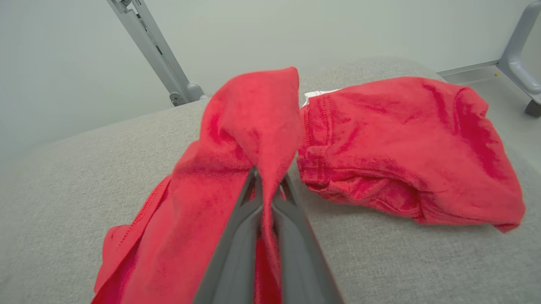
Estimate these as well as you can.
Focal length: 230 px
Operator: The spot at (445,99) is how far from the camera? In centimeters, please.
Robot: About 21 cm
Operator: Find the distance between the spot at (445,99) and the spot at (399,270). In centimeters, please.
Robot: About 15 cm
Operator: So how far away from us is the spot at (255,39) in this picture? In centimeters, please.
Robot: About 61 cm
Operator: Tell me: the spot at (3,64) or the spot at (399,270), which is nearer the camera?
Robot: The spot at (399,270)
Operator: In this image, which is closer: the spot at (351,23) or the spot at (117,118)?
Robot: The spot at (351,23)
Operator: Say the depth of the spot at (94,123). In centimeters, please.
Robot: About 74 cm
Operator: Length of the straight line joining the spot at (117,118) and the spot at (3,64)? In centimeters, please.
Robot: About 32 cm
